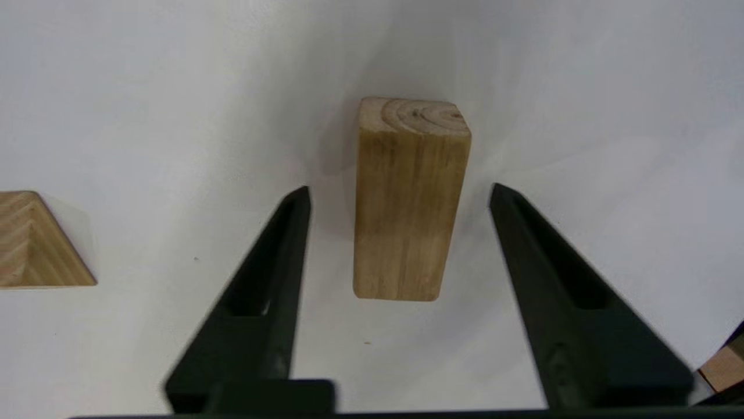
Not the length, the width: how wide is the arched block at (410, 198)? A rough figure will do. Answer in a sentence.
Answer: Side to side, the width of the arched block at (410, 198) is about 1 inch.
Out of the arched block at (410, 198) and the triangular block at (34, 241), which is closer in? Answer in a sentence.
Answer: Checking the arched block at (410, 198) against the triangular block at (34, 241), the one with less depth is the arched block.
